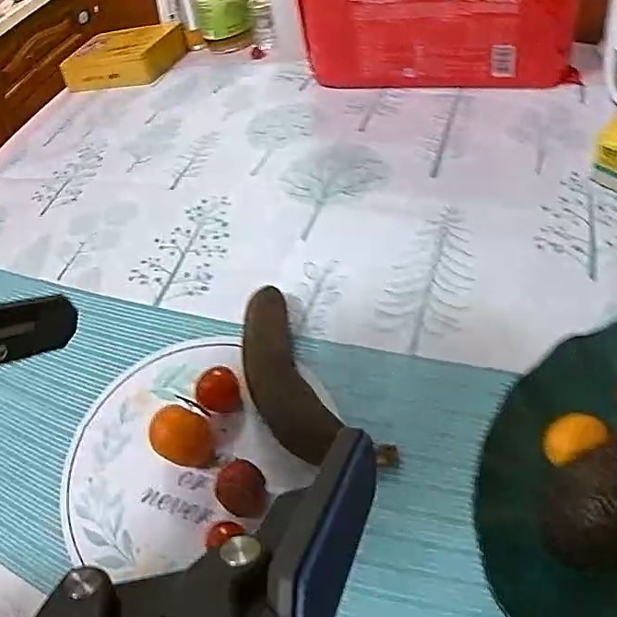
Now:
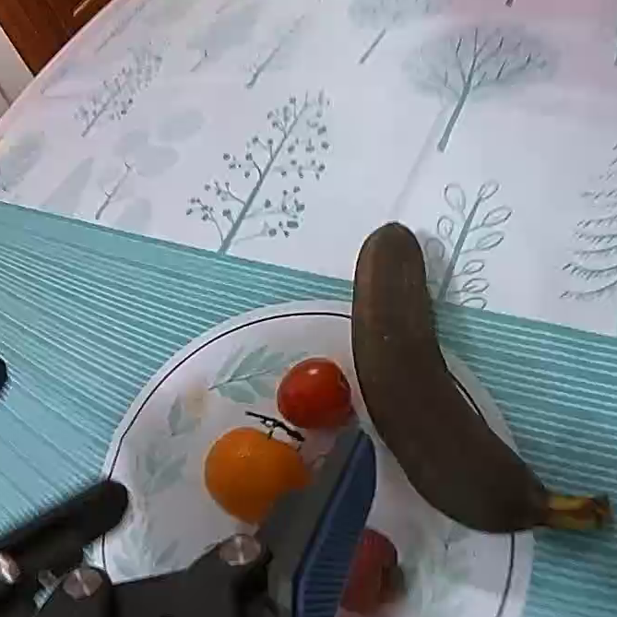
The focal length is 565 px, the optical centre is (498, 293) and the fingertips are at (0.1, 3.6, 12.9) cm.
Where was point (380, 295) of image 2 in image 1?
[259, 331]
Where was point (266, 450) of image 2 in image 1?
[188, 414]
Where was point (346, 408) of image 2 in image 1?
[237, 397]
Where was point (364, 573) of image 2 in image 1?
[240, 488]
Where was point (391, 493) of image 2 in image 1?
[264, 449]
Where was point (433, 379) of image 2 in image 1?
[288, 373]
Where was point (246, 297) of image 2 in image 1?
[171, 335]
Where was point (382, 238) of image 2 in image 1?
[262, 295]
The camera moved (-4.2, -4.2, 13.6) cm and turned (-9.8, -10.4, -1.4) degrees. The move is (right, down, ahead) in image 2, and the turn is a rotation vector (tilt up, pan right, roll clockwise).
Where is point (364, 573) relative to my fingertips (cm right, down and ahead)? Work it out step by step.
In image 1: (240, 488)
Lens distortion: significant, but it mostly cancels in the depth
Without the rotation = (240, 488) rotated by (9.8, 10.4, 1.4) degrees = (360, 372)
Shift in y = 372 - 573 = -201 px
Pixels from centre = 372 - 293 = 79 px
Depth = (focal length * move down - pixels from centre * move ahead) / shift = (565 * (-4.2) - 79 * 13.6) / (-201) = (-2373 - 1074.4) / (-201) = -3447.4 / (-201) = 17.2 cm
Right of the camera: about -4.5 cm
Down from the camera: about 9.6 cm
Offset = (right, down, depth) - fingertips = (-4.5, 9.6, 17.2) - (0.1, 3.6, 12.9) = (-4.6, 6.0, 4.3) cm
Between the fingers? no
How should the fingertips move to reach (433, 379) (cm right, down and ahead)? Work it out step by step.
In image 1: (288, 373)
Lens distortion: significant, but it mostly cancels in the depth
Without the rotation = (288, 373) rotated by (9.8, 10.4, 1.4) degrees = (399, 270)
Shift in y = 270 - 379 = -109 px
Pixels from centre = 270 - 293 = -23 px
Depth = (focal length * move down - pixels from centre * move ahead) / shift = (565 * (-4.2) - (-23) * 13.6) / (-109) = (-2373 - (-312.8)) / (-109) = -2060.2 / (-109) = 18.9 cm
Right of the camera = (x - centre x) * depth / focal length = (433 - 498) * 18.9 / 565 = -2.2 cm
Down from the camera = (y - centre y) * depth / focal length = (379 - 293) * 18.9 / 565 = 2.9 cm
Offset = (right, down, depth) - fingertips = (-2.2, 2.9, 18.9) - (0.1, 3.6, 12.9) = (-2.3, -0.7, 6.0) cm
Between the fingers? no
